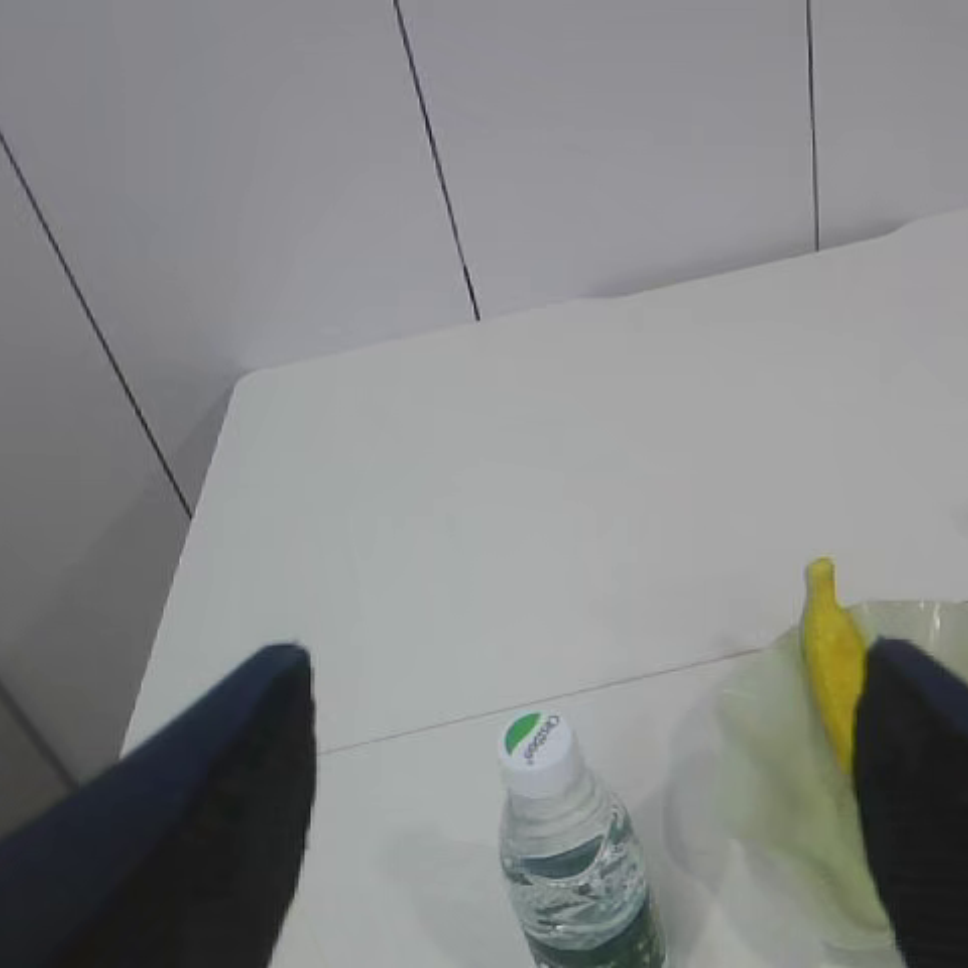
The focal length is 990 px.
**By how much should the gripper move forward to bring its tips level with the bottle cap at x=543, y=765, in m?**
About 0.209 m, forward only.

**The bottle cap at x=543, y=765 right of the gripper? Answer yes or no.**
no

